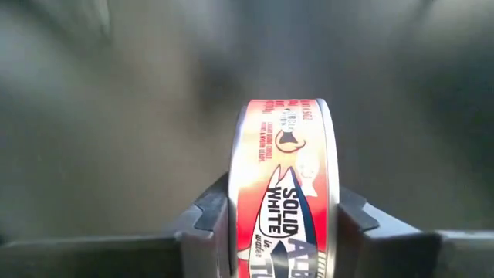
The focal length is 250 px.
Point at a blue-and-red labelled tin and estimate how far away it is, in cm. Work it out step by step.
Pixel: (283, 188)
Endpoints: (228, 188), (338, 188)
Apparent span = 338 − 228 = 110 px
Actual span ≈ 3.5 cm
Depth = focal length × actual span / apparent span = 250 × 3.5 / 110 = 8.0 cm
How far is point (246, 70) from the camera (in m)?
0.232
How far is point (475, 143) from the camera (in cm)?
18.8
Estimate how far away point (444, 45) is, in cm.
20.8
